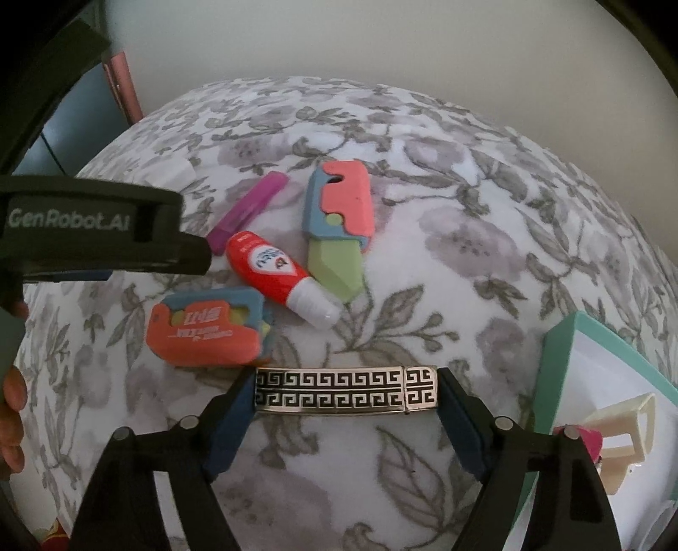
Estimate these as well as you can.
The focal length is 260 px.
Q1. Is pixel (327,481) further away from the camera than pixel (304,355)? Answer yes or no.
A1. No.

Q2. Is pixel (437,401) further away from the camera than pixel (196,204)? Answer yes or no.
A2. No.

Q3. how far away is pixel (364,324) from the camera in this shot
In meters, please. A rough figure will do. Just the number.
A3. 0.13

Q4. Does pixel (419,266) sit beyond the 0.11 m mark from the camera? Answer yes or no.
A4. Yes.

